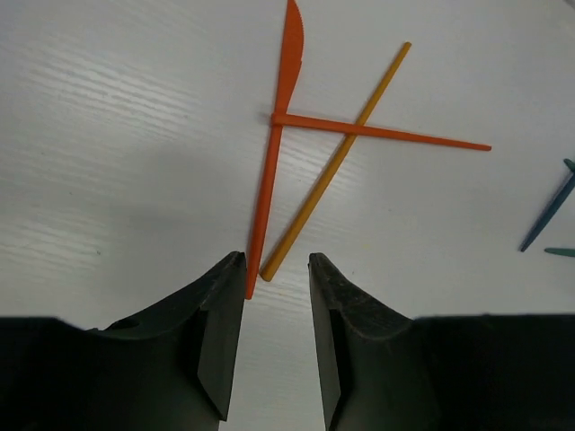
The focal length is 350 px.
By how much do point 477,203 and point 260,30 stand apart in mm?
218

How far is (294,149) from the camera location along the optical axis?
0.227m

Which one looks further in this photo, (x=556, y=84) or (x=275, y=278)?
(x=556, y=84)

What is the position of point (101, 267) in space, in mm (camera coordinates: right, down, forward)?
(-107, 26, 198)

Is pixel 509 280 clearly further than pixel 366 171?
Yes

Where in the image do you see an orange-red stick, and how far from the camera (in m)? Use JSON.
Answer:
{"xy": [382, 132], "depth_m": 0.244}

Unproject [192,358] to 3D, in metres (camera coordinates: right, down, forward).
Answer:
(-0.021, 0.030, 0.075)

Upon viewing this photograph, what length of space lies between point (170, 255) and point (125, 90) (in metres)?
0.095

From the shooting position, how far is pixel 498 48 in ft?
0.890

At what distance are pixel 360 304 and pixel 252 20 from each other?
0.185 metres

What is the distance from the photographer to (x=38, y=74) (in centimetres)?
17.3

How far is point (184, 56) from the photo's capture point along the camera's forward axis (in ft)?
0.638

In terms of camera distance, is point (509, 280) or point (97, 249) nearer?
point (97, 249)

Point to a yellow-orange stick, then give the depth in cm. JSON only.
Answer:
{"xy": [337, 162], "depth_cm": 23.8}

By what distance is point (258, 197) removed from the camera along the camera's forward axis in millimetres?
224

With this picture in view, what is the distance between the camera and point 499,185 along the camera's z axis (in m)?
0.298

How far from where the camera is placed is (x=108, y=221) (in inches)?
7.69

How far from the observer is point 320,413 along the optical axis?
272 millimetres

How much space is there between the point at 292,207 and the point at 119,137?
0.110 metres

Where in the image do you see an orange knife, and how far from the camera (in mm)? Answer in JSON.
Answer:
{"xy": [274, 153], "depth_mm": 221}
